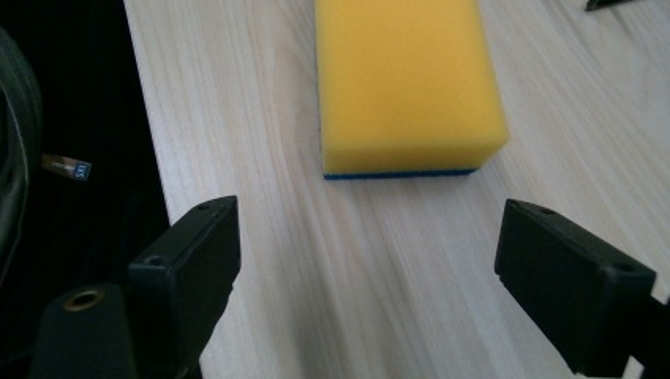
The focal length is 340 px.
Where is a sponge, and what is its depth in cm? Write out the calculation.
Pixel: (413, 117)
Edge pixels: (319, 90), (494, 83)
Span in the image = √((494 - 319)² + (90 - 83)²) = 175 px
Real span ≈ 6.8 cm
Distance = focal length · real span / span in the image = 340 · 6.8 / 175 = 13.2 cm
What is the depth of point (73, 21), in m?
0.281
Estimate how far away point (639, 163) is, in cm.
16.3
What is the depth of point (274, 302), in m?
0.137
